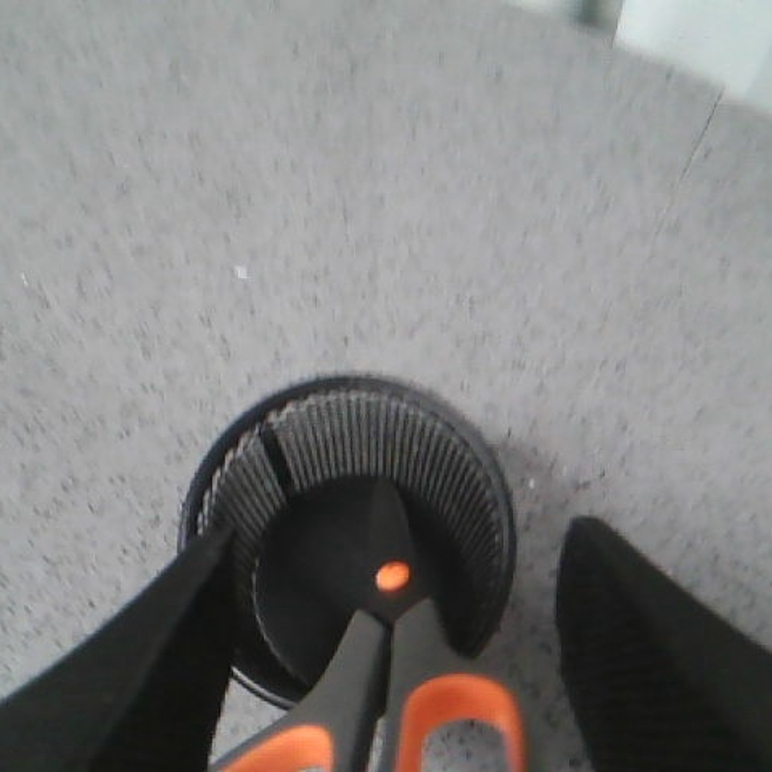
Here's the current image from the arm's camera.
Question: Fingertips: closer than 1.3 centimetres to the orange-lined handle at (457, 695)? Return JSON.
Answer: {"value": false}

